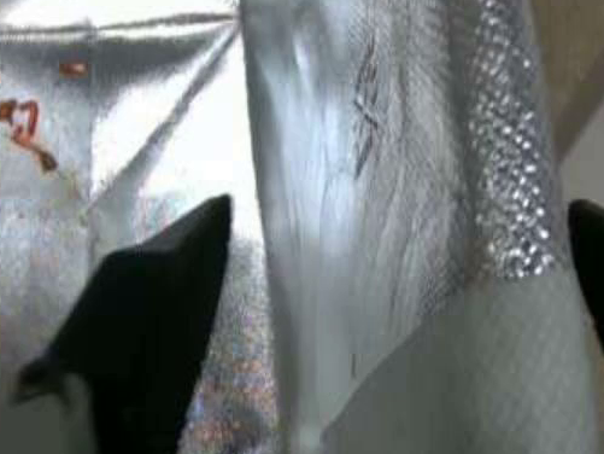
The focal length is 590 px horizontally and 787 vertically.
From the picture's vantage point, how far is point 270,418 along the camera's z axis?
303 millimetres

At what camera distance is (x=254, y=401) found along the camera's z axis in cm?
30.5

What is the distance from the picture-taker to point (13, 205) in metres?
0.321

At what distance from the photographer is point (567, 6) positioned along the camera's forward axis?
462 millimetres

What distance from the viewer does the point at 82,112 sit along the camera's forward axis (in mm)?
341
